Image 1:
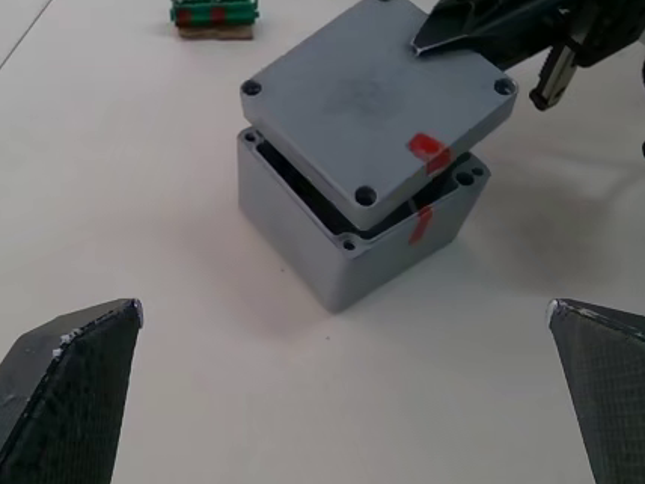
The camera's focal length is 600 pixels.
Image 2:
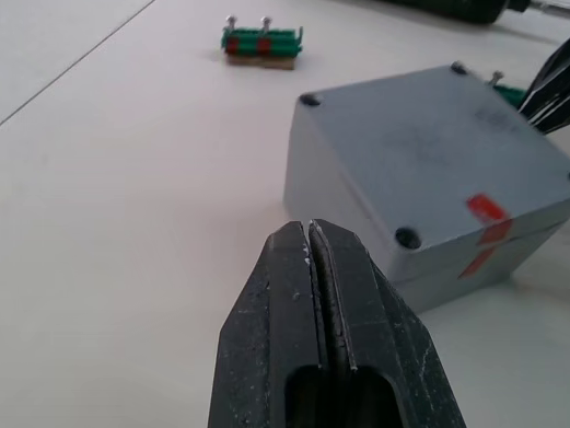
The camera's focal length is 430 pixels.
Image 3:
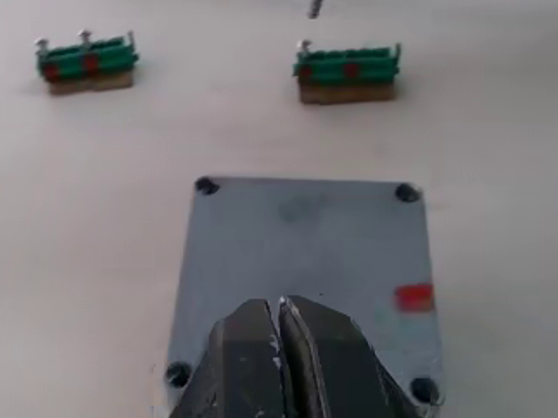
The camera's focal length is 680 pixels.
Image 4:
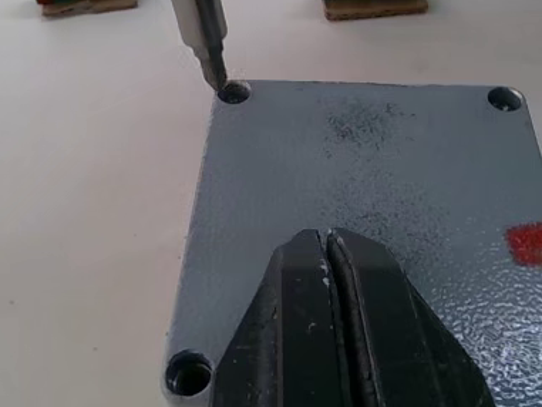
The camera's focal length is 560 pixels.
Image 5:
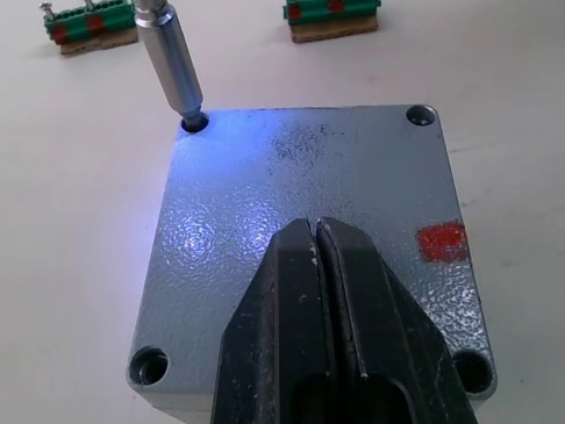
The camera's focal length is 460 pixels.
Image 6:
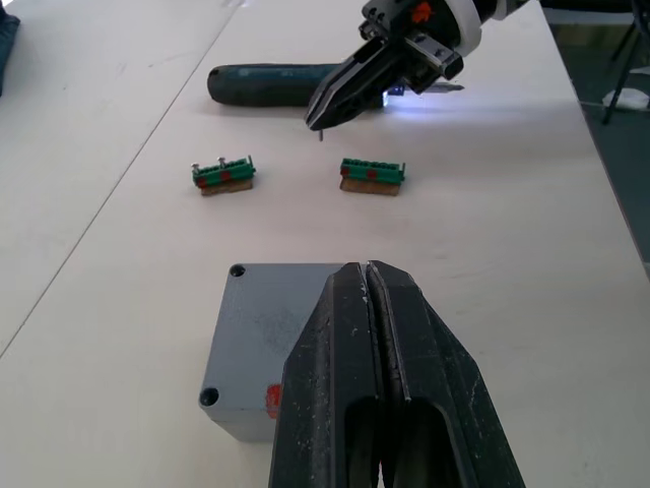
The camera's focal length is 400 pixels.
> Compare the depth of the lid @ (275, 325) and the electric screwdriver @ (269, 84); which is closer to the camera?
lid
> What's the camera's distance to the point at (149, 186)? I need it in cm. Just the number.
33.2
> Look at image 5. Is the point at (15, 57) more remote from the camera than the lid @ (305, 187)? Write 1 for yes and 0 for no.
1
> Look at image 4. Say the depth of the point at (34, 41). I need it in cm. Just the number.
23.3
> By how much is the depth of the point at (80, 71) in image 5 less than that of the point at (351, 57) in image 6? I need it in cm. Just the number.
4.8
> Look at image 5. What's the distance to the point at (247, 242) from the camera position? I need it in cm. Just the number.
10.8
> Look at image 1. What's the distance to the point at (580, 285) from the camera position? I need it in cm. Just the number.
26.0
